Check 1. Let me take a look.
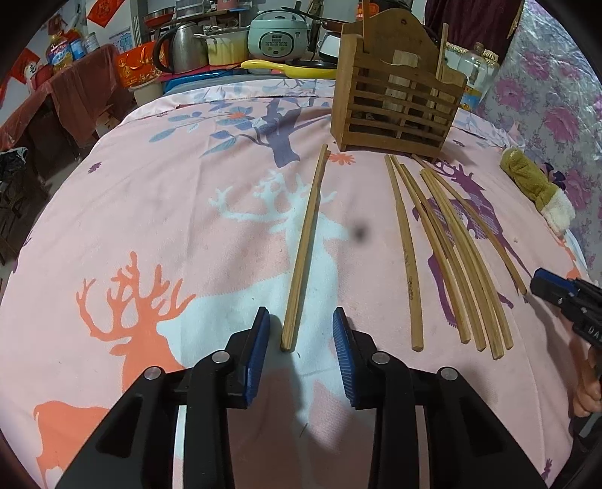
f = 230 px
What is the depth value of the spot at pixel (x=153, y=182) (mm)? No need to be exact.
185

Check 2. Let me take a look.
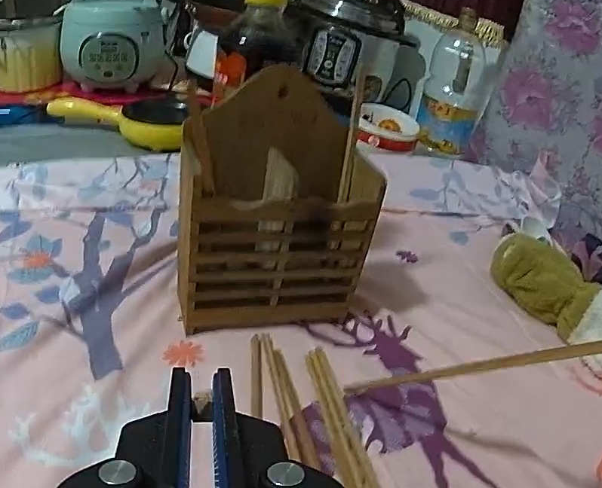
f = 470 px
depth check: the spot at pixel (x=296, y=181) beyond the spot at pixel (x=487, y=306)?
no

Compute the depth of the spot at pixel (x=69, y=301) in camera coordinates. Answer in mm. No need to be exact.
335

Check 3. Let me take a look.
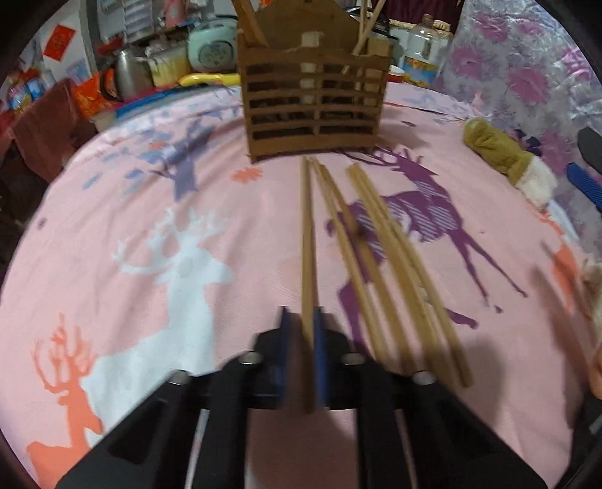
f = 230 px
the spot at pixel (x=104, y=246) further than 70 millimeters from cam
yes

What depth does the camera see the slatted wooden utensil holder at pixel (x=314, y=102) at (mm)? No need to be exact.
182

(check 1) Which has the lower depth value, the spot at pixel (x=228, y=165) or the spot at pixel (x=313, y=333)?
spot at pixel (x=313, y=333)

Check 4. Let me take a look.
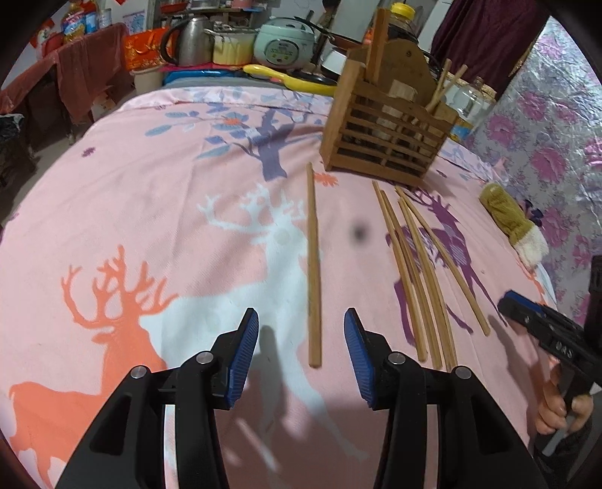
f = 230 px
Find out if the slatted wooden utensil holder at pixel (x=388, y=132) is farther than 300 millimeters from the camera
no

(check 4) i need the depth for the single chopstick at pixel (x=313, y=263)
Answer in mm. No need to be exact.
174

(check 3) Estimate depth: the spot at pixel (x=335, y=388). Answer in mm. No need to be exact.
69

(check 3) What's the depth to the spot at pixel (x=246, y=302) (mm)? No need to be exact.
130

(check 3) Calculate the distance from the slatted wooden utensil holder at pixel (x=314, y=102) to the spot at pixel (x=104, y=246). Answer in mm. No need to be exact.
232

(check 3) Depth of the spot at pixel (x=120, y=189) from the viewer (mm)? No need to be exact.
189

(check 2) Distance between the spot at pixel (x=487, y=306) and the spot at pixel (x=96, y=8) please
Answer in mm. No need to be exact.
818

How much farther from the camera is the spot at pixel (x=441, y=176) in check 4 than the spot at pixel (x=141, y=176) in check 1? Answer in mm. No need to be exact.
168

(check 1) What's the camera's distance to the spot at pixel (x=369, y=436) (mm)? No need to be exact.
90

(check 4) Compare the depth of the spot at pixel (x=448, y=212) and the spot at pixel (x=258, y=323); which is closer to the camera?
spot at pixel (x=258, y=323)

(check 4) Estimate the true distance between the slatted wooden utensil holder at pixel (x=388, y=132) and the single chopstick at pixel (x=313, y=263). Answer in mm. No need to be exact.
181

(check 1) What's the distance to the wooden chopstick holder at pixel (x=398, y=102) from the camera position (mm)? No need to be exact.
194

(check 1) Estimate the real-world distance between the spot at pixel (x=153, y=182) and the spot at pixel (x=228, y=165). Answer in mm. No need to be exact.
79

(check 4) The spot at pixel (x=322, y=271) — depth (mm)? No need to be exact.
173

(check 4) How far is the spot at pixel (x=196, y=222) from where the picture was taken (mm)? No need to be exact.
169

